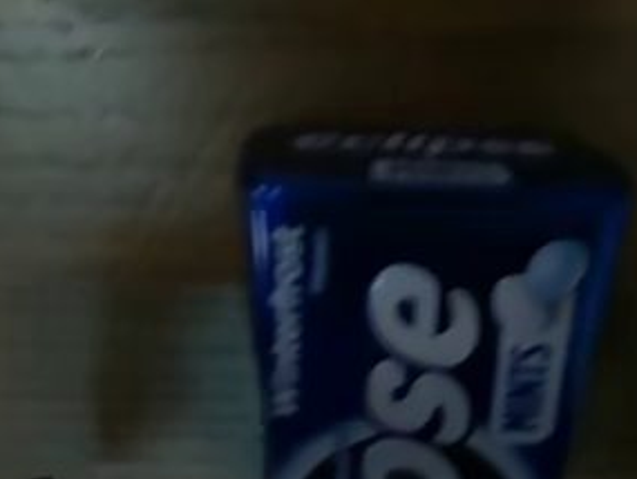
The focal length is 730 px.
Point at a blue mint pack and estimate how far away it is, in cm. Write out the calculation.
Position in the image: (428, 412)
Opposite edges: (264, 392), (582, 392)
Size in the image = 582 - 264 = 318 px
Physical size: about 3.2 cm
Depth = focal length * physical size / size in the image = 730 * 3.2 / 318 = 7.3 cm
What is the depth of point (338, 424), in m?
0.074
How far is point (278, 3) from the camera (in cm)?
8.3
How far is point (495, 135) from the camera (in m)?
0.088
